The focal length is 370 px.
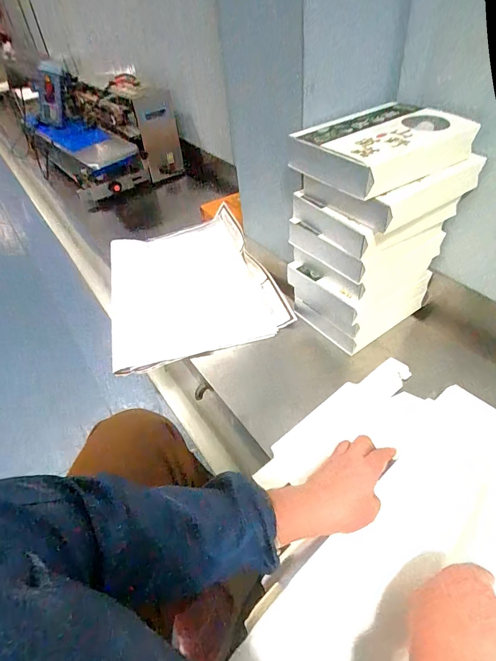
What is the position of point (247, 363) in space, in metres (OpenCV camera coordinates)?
(0.000, 0.061, 0.690)

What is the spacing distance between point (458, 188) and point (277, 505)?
50.7 centimetres

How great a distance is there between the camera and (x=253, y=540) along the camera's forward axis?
340 mm

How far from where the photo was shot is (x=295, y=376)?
0.66 m

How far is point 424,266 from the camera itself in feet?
2.22

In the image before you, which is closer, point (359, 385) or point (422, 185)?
point (422, 185)

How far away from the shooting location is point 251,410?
62.4 cm

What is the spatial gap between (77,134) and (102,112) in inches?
3.90

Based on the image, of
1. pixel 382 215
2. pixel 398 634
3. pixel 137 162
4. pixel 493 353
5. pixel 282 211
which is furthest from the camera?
pixel 137 162

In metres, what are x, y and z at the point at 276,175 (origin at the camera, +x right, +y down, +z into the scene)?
(0.058, -0.315, 0.759)

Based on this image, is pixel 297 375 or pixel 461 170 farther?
pixel 297 375

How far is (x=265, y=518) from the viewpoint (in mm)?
350

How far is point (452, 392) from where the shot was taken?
0.59 m

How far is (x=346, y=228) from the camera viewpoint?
1.838 feet

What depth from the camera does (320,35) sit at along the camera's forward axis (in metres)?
0.51

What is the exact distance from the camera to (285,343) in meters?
0.72

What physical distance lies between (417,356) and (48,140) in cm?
121.5

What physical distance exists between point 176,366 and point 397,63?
0.86m

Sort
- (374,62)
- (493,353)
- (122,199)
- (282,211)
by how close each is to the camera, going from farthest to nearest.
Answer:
(122,199) > (282,211) > (493,353) > (374,62)

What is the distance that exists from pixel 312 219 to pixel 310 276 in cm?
10.8

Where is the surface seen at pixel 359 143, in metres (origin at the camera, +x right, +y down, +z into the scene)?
(0.146, -0.247, 0.492)

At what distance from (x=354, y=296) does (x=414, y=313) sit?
0.781 feet

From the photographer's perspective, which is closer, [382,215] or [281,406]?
[382,215]
